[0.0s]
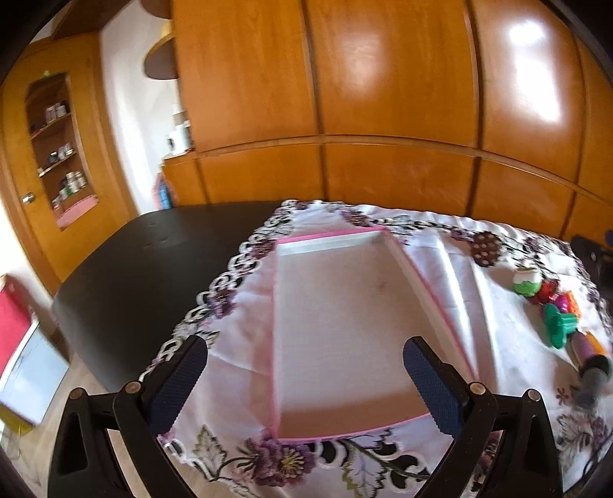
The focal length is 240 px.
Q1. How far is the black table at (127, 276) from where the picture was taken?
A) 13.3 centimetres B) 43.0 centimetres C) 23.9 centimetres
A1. B

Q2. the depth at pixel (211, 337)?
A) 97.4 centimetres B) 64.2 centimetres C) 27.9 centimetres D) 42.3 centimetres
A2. C

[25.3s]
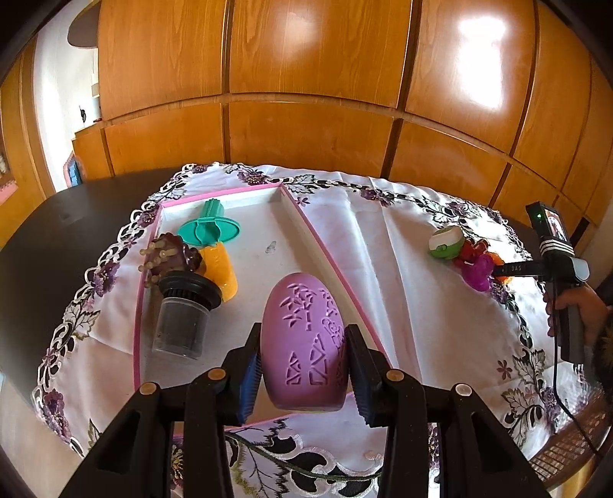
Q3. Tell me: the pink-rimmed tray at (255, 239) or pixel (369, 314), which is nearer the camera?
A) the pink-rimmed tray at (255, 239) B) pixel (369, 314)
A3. B

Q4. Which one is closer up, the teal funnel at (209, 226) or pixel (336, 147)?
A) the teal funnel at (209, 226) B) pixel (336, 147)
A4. A

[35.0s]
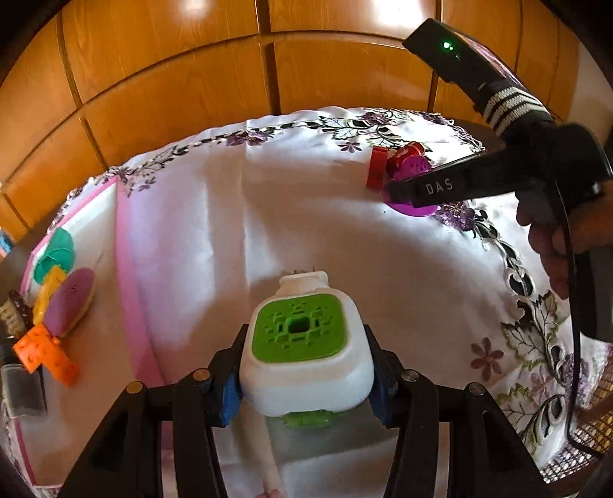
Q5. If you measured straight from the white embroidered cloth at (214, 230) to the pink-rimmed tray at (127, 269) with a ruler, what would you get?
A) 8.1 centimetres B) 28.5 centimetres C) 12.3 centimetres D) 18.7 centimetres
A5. A

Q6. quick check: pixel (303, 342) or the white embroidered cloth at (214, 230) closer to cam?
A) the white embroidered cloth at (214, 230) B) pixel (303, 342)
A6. B

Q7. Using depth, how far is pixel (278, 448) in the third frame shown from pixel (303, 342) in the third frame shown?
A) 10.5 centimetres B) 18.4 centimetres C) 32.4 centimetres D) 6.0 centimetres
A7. D

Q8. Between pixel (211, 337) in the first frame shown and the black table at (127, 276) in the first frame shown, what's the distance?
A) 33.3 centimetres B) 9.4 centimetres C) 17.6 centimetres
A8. A

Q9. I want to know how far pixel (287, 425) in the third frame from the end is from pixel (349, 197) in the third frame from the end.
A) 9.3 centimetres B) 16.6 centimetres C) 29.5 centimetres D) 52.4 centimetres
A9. D

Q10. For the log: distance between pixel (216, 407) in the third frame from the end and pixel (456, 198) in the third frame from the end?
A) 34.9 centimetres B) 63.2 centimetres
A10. B

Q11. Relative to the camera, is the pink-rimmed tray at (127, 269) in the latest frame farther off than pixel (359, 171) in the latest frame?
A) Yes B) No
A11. B

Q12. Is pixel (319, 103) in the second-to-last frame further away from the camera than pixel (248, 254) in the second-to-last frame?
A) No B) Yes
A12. B

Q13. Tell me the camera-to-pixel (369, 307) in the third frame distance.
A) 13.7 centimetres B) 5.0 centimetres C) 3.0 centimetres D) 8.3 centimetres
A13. A

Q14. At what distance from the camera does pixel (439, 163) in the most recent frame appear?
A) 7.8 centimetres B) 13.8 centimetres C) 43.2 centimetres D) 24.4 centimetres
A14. D

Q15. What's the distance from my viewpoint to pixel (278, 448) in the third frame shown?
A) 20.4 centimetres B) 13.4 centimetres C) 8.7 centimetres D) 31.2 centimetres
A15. C

